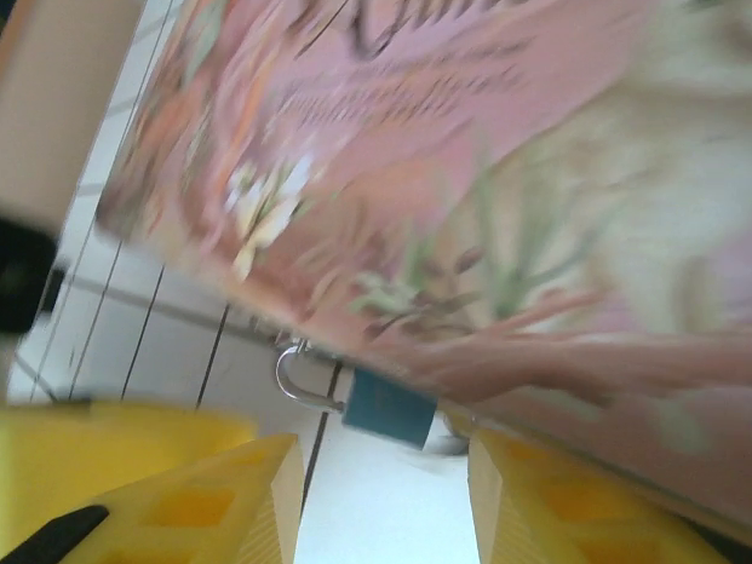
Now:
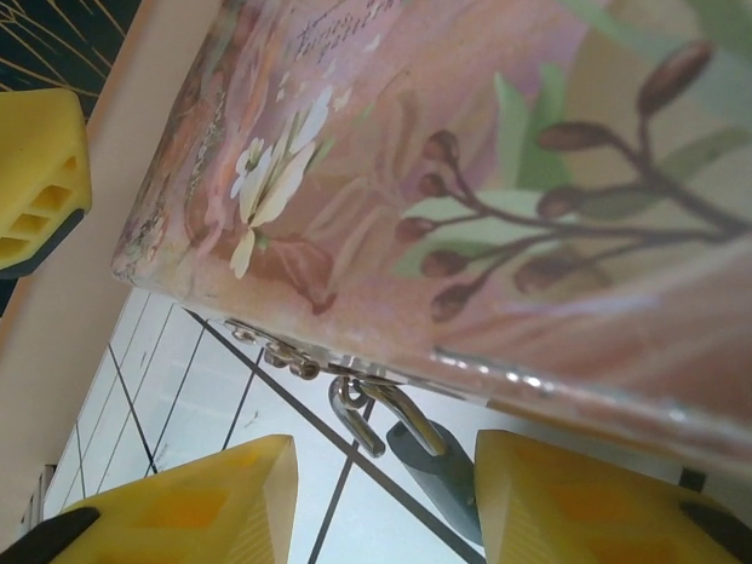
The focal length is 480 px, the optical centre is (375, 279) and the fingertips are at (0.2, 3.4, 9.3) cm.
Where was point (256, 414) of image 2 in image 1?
[229, 365]
